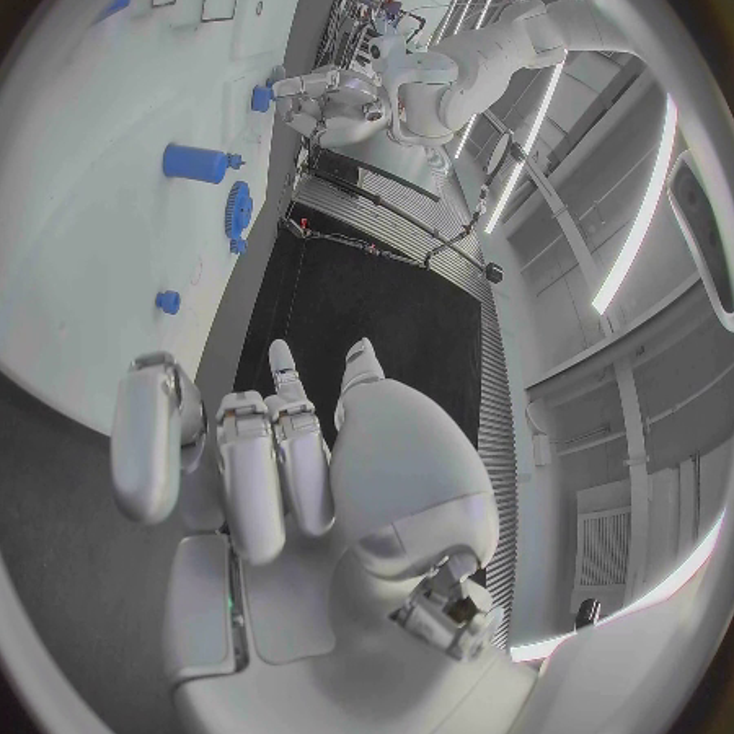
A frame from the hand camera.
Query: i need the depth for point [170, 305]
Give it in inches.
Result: ~4.4 in
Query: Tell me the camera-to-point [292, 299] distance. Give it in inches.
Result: ~34.6 in
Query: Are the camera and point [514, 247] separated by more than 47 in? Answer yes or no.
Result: yes
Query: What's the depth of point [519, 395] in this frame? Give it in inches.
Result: ~59.1 in
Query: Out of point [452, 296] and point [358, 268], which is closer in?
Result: point [358, 268]
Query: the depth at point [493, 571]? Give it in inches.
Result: ~40.6 in
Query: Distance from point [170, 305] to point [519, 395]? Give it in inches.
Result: ~76.4 in
